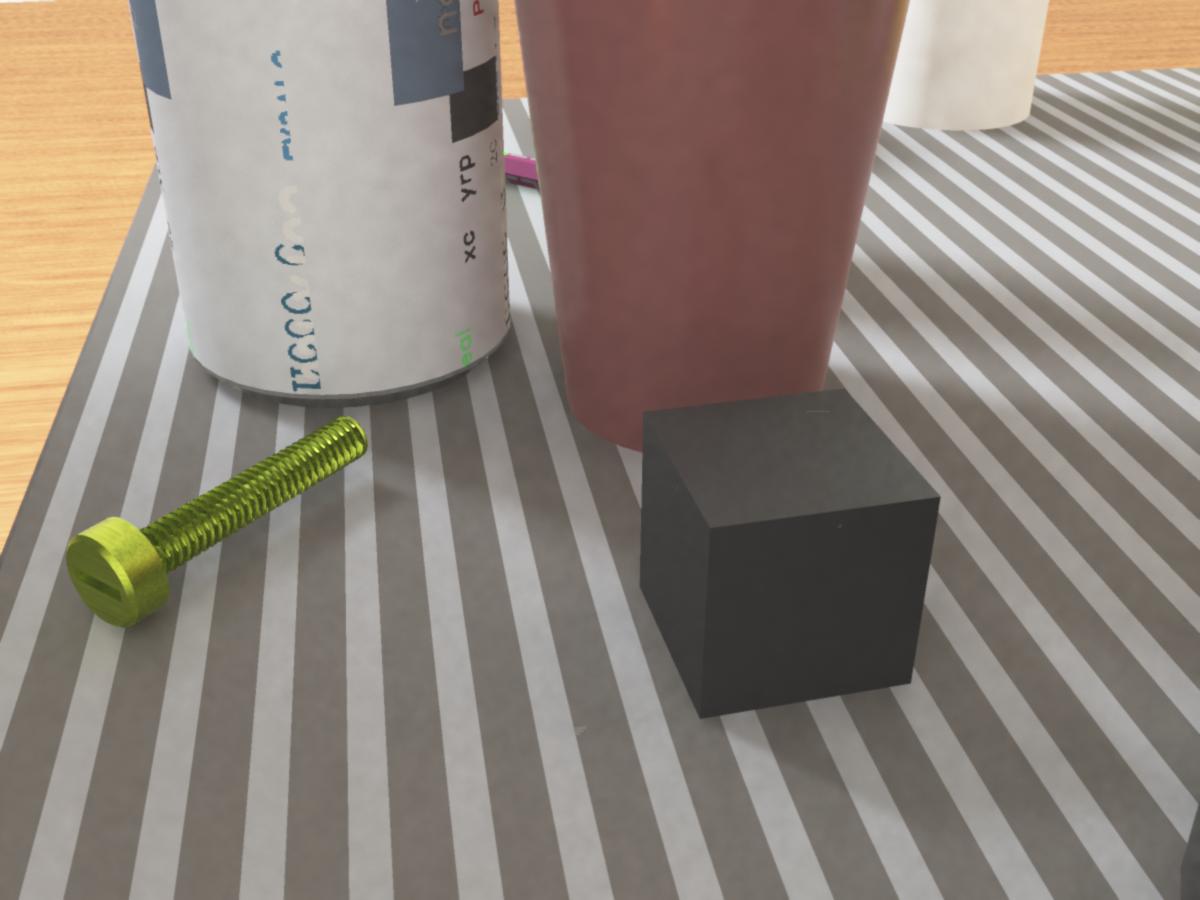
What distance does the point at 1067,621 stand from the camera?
0.188 meters

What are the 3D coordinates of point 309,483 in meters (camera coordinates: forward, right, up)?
(0.209, -0.048, -0.005)

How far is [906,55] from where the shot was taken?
401mm

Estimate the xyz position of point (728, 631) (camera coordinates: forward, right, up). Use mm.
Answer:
(163, 16, -23)

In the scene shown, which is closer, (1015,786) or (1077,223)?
(1015,786)

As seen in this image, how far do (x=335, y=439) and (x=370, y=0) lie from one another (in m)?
0.072

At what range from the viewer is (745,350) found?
0.216m

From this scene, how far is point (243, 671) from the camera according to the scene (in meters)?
0.178

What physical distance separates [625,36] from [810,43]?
2.7cm

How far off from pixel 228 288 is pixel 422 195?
0.131 ft

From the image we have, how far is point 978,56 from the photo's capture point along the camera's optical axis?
396 millimetres

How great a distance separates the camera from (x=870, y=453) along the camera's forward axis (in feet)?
0.558

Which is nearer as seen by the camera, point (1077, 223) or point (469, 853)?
point (469, 853)

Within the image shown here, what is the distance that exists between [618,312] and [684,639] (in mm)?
66

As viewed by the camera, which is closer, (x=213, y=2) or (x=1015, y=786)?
(x=1015, y=786)

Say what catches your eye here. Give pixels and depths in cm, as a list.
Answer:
- cube (783,549): 15.9 cm

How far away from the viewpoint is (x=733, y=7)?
7.14 inches

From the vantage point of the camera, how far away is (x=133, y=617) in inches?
7.15
